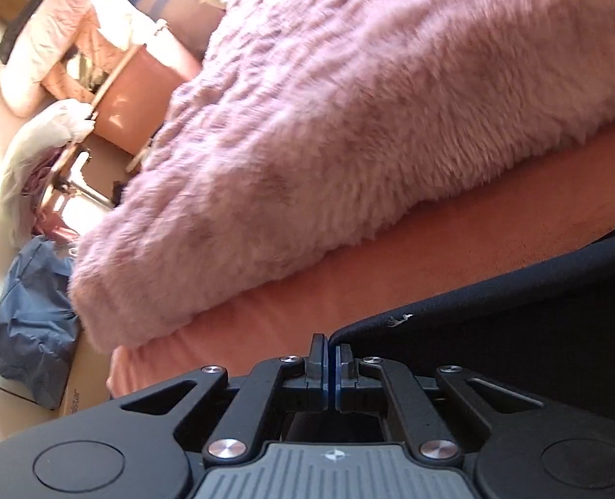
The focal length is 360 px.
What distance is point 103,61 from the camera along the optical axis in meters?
1.18

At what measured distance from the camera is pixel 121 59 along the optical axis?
119.5cm

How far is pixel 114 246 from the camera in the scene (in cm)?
28.4

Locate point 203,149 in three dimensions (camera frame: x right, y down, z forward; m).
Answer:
(-0.087, -0.083, 0.282)

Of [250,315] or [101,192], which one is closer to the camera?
[250,315]

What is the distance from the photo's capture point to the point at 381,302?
0.22 m

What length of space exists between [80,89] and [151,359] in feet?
4.88

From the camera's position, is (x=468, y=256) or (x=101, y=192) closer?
(x=468, y=256)

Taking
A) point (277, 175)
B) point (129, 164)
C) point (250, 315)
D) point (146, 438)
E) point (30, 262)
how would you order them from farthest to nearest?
point (129, 164) > point (30, 262) > point (250, 315) > point (277, 175) > point (146, 438)

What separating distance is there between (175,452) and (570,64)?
21.5 centimetres

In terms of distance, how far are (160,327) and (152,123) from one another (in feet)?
4.86

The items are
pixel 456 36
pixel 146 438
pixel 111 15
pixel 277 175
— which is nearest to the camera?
pixel 146 438

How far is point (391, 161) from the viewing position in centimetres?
17.9

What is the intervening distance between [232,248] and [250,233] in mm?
18

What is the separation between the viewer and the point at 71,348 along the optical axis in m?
0.85

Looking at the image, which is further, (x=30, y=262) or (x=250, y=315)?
(x=30, y=262)

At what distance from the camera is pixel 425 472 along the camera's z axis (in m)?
0.05

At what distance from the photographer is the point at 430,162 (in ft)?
0.57

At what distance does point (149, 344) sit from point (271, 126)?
0.862ft

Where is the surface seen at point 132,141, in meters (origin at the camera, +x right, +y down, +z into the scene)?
(-0.856, -0.522, 1.554)

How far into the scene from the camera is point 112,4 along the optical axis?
1.10 meters

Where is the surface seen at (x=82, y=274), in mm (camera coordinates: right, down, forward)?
(-225, 23, 309)

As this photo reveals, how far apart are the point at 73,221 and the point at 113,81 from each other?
0.62 meters
